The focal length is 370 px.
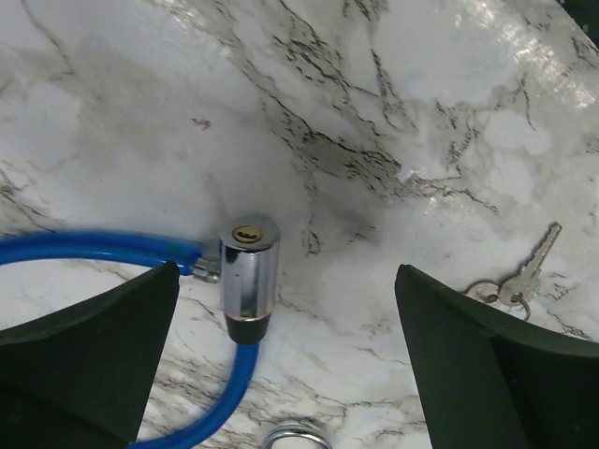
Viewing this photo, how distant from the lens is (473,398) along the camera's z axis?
0.279 ft

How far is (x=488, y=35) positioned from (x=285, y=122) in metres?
0.076

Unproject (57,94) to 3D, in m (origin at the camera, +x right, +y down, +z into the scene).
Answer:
(-0.094, -0.052, 0.140)

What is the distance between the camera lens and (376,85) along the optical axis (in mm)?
133

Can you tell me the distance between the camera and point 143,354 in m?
0.119

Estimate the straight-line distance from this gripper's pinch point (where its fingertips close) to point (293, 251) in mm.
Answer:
23

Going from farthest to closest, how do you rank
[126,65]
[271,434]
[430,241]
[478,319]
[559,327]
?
1. [271,434]
2. [559,327]
3. [430,241]
4. [126,65]
5. [478,319]

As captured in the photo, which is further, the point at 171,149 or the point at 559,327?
the point at 559,327

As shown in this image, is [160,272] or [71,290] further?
[71,290]

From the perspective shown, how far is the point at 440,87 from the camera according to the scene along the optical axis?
5.21 inches

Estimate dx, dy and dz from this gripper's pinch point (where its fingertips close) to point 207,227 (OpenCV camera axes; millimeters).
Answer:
(-37, -19, 17)

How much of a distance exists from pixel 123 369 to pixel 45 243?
99 mm

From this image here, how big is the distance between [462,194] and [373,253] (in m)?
0.046

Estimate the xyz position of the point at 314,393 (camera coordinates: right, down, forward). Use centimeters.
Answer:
(0.8, 9.9, 22.1)

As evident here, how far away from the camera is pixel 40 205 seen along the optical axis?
165mm

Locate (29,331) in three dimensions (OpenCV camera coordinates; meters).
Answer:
(-0.062, 0.023, 0.082)

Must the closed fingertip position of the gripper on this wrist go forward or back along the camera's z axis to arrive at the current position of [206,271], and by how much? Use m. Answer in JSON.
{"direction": "forward", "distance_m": 0.021}

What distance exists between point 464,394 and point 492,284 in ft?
0.322

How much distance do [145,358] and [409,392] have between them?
0.159 meters

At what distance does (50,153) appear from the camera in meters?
0.152

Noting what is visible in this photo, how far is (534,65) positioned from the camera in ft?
0.417

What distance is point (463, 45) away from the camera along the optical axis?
125mm

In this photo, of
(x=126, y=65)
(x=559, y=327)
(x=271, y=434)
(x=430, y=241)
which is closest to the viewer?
(x=126, y=65)

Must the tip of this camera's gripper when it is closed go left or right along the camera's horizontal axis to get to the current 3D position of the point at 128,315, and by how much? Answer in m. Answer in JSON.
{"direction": "left", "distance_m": 0.045}

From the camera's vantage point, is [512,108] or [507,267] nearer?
[512,108]

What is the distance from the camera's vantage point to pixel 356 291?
7.10 inches

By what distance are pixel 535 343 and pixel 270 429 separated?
0.214m
